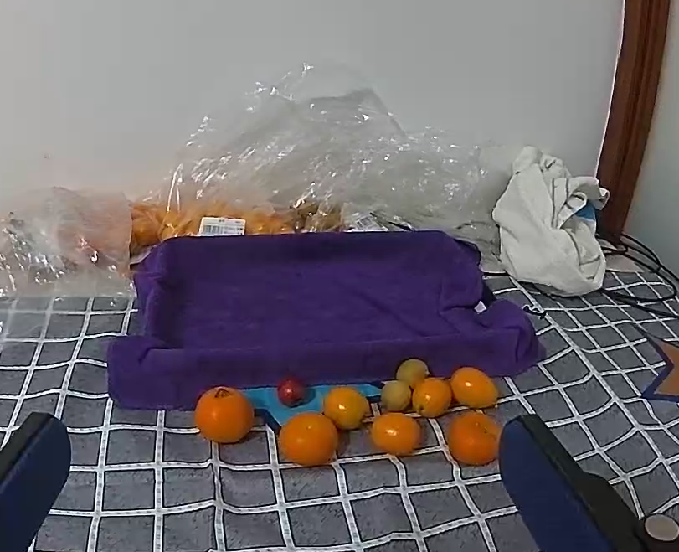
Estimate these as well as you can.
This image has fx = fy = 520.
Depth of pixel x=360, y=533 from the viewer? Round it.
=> Looks like 30cm.
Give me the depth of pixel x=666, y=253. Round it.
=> Maybe 71cm.
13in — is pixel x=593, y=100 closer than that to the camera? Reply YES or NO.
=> NO
